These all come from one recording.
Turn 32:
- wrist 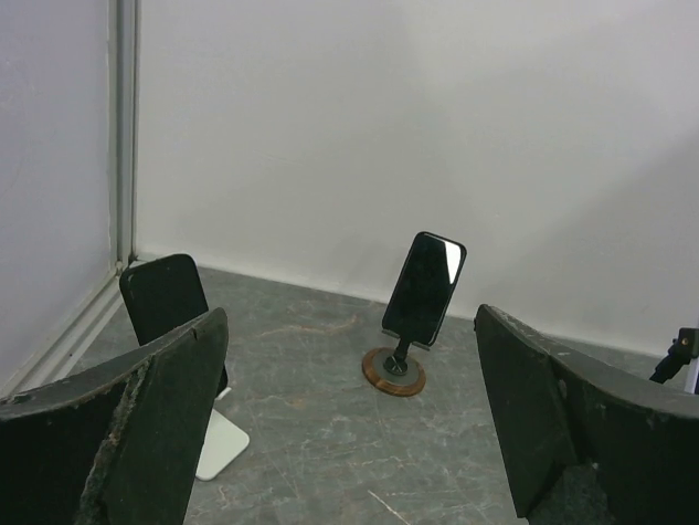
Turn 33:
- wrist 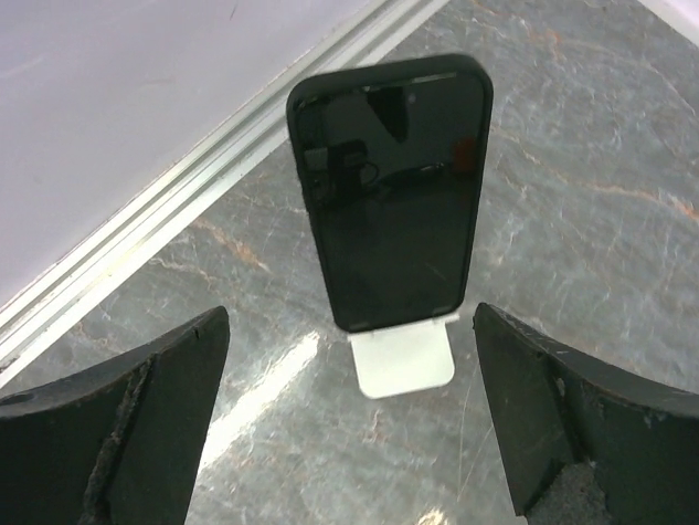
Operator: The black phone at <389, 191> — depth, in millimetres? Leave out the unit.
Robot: 177
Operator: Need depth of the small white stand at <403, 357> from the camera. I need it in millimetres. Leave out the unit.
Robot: 295
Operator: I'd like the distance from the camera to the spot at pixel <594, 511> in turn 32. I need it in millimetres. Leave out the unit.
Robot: 77
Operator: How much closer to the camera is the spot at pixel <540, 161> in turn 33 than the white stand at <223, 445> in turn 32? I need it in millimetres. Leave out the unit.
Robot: 117
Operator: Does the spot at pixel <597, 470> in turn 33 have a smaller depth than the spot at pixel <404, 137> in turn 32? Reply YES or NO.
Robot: YES
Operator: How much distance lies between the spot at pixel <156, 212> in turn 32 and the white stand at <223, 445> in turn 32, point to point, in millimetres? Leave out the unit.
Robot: 434
